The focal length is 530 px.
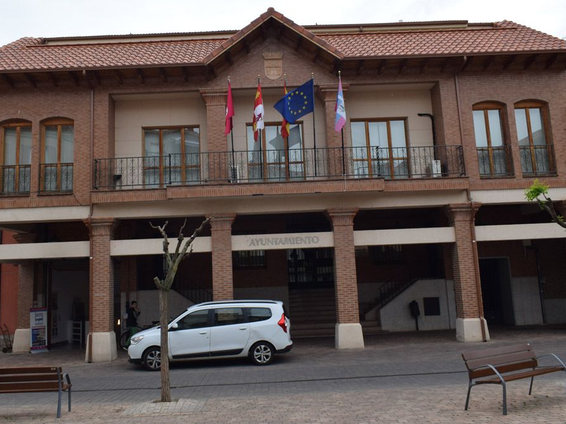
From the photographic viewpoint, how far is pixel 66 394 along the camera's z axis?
10.6 meters

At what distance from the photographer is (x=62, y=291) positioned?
64.9 feet

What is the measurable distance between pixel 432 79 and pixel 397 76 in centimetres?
108

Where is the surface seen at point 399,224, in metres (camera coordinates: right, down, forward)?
(4.54, 0.49, 21.22)

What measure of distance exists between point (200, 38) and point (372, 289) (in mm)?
11585

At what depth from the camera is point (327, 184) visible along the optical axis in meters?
15.7

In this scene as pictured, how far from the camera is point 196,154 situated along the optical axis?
667 inches

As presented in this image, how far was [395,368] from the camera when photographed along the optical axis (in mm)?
12210

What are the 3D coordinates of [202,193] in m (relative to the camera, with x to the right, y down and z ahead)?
(-2.34, -0.55, 15.47)

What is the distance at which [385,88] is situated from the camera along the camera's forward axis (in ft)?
57.7

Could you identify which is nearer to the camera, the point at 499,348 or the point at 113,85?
the point at 499,348

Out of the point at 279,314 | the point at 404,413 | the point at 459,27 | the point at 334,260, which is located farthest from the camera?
the point at 459,27

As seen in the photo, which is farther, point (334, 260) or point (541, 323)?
point (541, 323)

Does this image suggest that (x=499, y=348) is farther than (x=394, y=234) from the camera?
No

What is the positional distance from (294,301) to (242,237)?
554cm

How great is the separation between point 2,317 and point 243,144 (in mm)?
11803

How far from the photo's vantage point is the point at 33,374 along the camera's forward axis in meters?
8.57

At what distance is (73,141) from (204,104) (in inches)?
170

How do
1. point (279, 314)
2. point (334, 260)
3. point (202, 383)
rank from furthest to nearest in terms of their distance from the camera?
point (334, 260) > point (279, 314) > point (202, 383)

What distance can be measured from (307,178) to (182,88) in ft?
15.9

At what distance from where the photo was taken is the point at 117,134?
1716cm

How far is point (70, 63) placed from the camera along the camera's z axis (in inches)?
641

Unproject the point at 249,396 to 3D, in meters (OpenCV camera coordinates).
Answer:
(-0.61, 3.36, 9.73)
